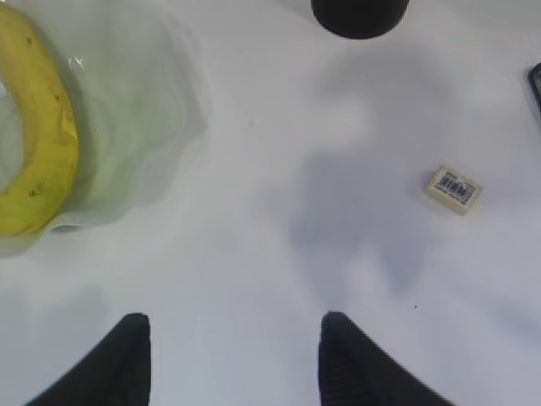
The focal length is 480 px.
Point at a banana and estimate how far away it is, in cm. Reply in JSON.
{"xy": [21, 211], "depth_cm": 31.0}
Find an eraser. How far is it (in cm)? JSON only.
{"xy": [449, 187], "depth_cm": 34.2}
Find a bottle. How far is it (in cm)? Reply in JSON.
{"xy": [349, 19], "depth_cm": 38.7}
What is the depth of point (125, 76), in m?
0.388
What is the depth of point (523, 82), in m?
0.378
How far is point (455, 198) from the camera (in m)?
0.339
